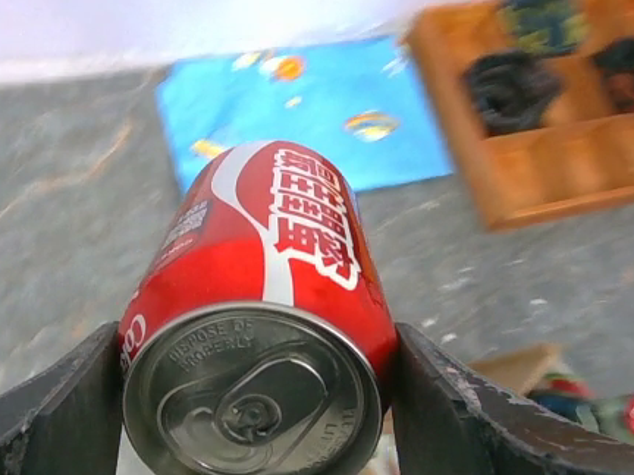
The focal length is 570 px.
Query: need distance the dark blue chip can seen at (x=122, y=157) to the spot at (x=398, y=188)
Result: Not in frame.
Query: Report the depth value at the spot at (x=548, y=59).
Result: 26.5 inches.
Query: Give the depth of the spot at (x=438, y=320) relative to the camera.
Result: 22.7 inches.
